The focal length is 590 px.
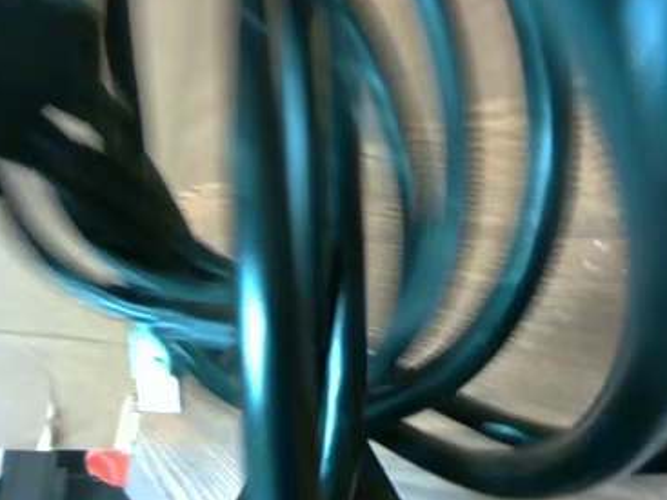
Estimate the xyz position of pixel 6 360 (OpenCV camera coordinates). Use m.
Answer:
(-0.429, 0.145, 0.771)

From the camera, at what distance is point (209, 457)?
60.7cm

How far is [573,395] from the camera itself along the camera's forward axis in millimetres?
273

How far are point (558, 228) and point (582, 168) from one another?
31 mm

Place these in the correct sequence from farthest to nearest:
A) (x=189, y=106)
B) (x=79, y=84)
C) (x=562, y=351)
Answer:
(x=189, y=106), (x=562, y=351), (x=79, y=84)

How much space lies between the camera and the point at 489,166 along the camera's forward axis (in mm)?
339

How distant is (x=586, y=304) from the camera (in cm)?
27.5

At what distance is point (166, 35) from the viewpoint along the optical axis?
0.894 metres

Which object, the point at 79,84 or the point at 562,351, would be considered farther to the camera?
the point at 562,351

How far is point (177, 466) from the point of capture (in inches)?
26.67

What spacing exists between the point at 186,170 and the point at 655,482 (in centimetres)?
71.2

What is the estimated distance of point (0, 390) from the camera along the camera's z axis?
0.768 meters

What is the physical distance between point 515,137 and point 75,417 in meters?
0.726

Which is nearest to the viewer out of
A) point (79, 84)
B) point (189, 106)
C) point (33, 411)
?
point (79, 84)

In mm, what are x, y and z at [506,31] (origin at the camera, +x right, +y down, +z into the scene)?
(102, -129, 345)

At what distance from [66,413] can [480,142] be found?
0.704m

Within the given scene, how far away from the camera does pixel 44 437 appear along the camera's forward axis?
0.793 m

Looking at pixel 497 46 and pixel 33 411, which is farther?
pixel 33 411

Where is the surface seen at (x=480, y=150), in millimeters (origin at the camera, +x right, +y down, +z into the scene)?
(87, -59, 347)

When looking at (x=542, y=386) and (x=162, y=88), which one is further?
(x=162, y=88)

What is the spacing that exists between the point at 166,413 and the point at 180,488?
0.340ft

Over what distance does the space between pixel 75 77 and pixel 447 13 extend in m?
0.342

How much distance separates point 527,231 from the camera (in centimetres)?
30.9
